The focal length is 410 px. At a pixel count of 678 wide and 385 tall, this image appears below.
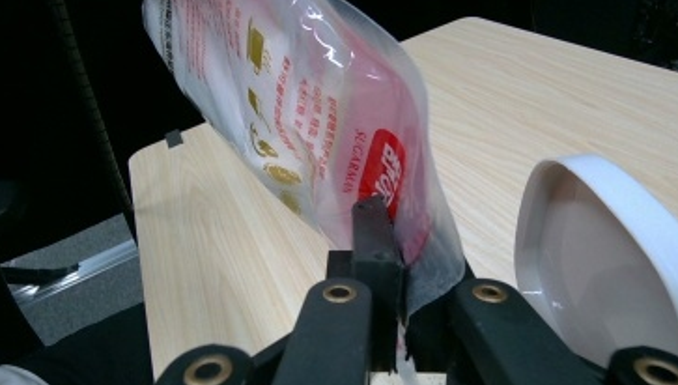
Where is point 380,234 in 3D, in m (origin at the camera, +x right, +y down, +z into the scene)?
(0.009, 0.009, 0.088)

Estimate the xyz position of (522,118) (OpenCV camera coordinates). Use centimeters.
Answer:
(20.0, -8.0, 43.7)

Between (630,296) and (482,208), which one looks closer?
(630,296)

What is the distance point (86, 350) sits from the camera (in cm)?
41.7

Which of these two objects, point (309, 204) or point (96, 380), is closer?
point (309, 204)

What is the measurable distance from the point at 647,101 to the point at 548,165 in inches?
15.68

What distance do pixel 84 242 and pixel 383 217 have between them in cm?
161.4

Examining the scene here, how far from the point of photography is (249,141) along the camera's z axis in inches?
6.31

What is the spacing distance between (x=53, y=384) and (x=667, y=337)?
463mm

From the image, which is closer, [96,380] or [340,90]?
[340,90]

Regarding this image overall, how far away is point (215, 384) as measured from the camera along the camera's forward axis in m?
0.06

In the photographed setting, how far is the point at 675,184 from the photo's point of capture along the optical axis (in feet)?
1.06

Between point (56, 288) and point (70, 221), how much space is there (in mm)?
220

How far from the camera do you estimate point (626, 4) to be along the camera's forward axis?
130.1 cm

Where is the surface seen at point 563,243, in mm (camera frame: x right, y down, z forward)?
(76, 18, 135)

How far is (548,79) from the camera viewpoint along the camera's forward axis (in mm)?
486

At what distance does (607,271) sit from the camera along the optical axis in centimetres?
11.0

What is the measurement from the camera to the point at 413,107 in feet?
0.30

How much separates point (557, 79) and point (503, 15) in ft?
3.93

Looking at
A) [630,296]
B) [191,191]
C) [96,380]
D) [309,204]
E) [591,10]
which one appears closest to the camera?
[630,296]

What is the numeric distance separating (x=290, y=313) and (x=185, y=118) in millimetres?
1028

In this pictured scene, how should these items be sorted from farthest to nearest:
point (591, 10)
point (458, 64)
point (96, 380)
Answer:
point (591, 10) > point (458, 64) > point (96, 380)

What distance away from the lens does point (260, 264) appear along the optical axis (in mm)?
359
